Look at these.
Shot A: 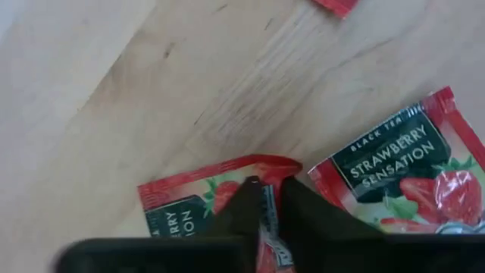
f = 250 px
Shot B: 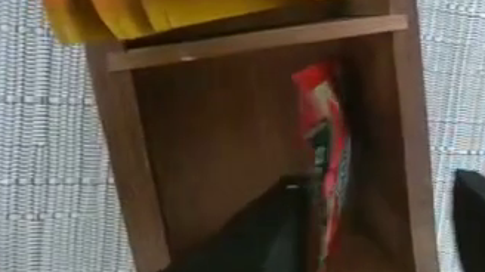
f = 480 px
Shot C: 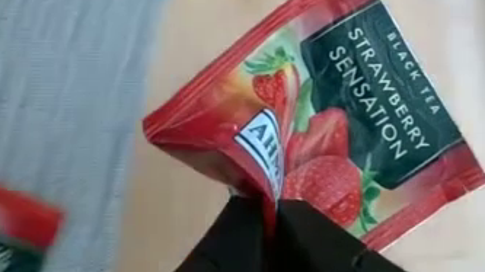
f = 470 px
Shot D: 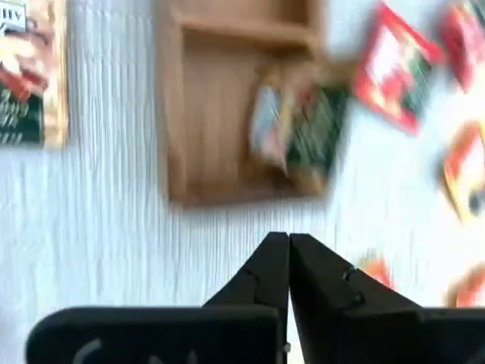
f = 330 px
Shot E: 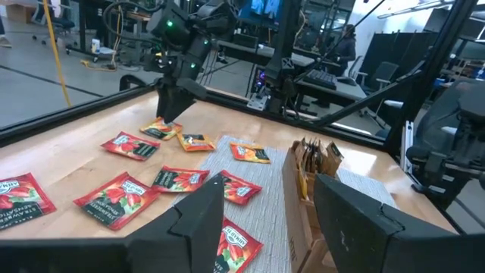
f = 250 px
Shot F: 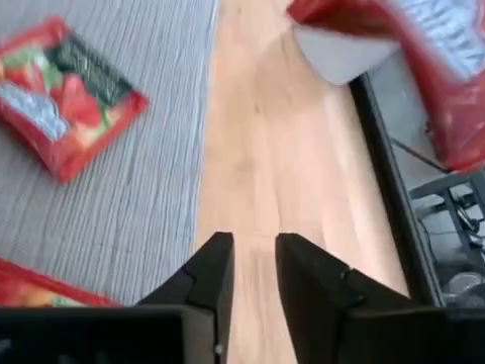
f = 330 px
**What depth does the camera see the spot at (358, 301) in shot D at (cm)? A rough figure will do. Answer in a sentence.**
The camera is 6 centimeters from the spot at (358, 301) in shot D.

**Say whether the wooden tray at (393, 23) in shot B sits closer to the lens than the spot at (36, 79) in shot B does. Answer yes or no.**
yes

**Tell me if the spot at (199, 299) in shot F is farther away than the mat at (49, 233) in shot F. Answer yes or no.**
no

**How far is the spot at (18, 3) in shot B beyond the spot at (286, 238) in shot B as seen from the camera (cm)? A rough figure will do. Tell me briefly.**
About 7 centimeters further away.

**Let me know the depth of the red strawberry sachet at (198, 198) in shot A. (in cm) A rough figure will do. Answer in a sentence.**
The red strawberry sachet at (198, 198) in shot A sits about 10 centimeters away.

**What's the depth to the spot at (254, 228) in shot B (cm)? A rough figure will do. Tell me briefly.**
About 8 centimeters.

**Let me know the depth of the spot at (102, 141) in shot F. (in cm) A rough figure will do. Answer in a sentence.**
The depth is 16 centimeters.

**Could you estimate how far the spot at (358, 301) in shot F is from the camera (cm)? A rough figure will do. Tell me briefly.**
6 centimeters.

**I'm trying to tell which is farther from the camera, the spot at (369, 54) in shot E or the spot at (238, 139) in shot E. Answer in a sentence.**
I think the spot at (369, 54) in shot E.

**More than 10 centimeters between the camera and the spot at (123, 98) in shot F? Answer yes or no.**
yes

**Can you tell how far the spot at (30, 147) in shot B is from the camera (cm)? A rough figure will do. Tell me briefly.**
Roughly 16 centimeters from the viewpoint.

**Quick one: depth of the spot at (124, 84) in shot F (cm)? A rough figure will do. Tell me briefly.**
18 centimeters or so.

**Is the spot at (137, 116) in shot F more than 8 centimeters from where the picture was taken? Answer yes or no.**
yes

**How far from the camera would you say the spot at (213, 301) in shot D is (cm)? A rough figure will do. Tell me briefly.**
6 centimeters, roughly.

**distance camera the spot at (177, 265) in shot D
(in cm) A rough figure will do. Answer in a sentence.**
It's about 21 centimeters away.

